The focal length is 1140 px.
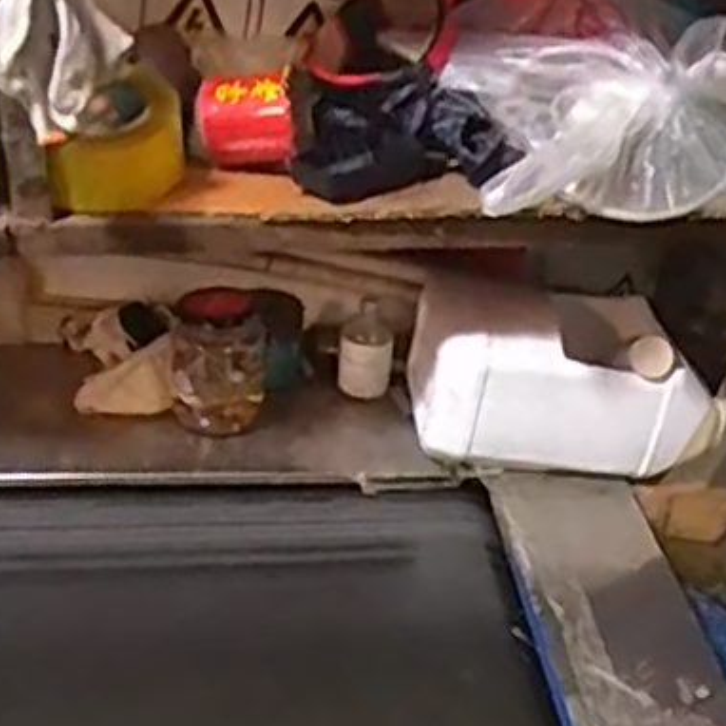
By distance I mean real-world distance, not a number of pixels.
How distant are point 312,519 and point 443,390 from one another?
161 mm

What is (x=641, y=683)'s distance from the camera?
2.686ft

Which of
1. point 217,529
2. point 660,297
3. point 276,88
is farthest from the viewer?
point 660,297

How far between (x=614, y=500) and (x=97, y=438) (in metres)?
0.470

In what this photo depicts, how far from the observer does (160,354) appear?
3.496 ft

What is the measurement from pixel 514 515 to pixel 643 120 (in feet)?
1.165

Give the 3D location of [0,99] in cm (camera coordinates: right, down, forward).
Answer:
(-22.6, -16.4, 74.1)

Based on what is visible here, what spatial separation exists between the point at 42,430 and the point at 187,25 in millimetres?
378

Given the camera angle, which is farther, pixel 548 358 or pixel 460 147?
pixel 548 358

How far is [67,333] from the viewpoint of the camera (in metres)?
1.164

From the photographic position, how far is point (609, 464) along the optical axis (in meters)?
1.032

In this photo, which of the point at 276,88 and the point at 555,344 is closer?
the point at 276,88

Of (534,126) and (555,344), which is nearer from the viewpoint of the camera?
(534,126)

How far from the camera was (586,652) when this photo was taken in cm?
83.5

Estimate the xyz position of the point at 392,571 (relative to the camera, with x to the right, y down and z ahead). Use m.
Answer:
(0.025, 0.173, 0.940)

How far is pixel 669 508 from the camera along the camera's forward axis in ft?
3.430

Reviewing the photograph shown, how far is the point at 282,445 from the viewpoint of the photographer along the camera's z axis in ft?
3.431

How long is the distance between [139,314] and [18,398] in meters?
0.140

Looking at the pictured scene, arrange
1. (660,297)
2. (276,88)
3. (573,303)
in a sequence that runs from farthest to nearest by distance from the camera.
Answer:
(660,297), (573,303), (276,88)

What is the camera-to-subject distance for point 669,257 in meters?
1.143

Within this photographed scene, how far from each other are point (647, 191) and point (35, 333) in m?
0.637

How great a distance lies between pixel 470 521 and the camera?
0.991 meters

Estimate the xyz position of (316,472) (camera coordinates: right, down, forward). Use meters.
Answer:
(-0.041, 0.098, 1.017)
